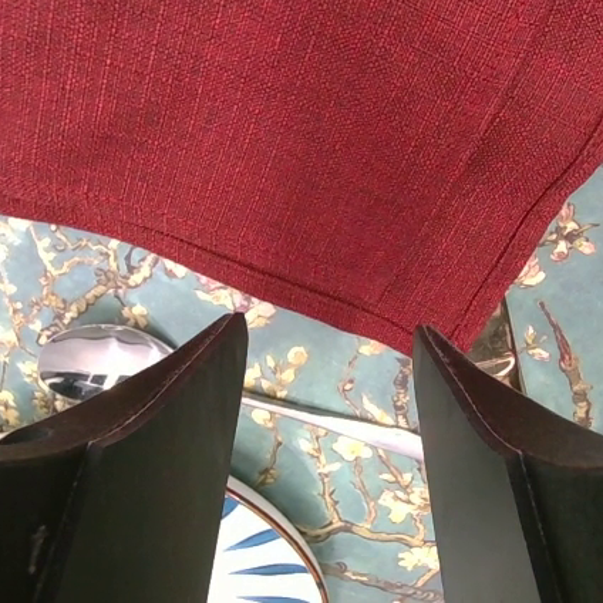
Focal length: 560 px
(1) Tell me how far the end effector's fingertips are from the cloth at 339,115. [inches] Reply in plain English.
Solution: I estimate 2.5 in.
